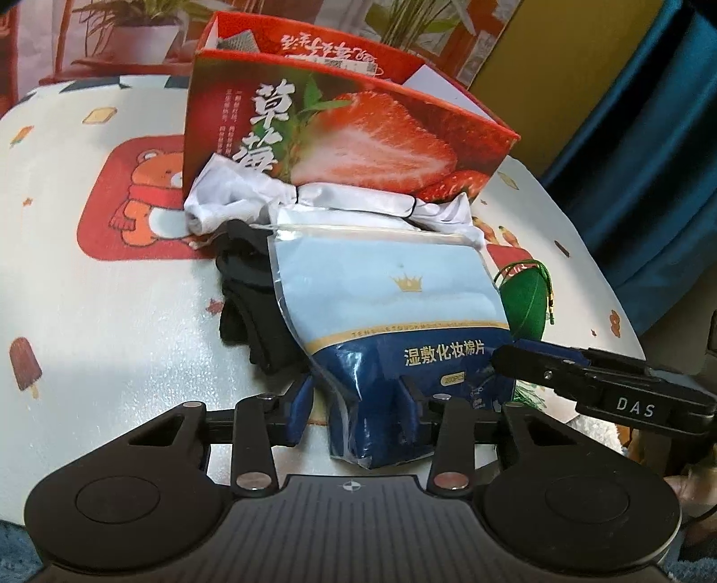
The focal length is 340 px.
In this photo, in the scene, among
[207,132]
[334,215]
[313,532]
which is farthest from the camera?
[334,215]

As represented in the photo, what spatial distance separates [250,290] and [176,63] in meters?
0.603

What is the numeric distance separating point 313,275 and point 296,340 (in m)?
0.035

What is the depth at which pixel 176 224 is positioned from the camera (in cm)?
19.9

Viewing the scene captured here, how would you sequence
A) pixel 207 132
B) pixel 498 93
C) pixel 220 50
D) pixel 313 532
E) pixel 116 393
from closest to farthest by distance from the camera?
1. pixel 313 532
2. pixel 116 393
3. pixel 220 50
4. pixel 207 132
5. pixel 498 93

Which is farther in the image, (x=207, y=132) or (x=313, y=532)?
(x=207, y=132)

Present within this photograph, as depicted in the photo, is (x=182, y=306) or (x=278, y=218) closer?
(x=182, y=306)

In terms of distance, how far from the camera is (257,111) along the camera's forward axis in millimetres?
184

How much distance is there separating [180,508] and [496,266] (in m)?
0.339

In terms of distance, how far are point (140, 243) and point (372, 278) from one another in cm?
15.0

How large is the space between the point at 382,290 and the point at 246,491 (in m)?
0.137

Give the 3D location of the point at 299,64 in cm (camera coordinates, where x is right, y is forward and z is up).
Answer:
(-3.6, 16.7, 14.6)

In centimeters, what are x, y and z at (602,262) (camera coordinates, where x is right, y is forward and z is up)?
(48.4, 52.0, 6.9)

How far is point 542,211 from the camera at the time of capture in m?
0.531

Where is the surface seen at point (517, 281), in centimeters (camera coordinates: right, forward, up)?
(13.9, 26.3, 1.3)

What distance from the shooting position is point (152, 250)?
0.584 ft

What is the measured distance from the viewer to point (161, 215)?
0.198m

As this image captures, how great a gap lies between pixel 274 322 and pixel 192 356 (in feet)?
0.154

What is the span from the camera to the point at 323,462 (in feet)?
0.504

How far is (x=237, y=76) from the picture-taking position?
0.159 metres

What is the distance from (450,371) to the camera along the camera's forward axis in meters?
0.167

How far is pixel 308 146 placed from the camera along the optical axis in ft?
0.719

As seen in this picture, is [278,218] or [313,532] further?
[278,218]
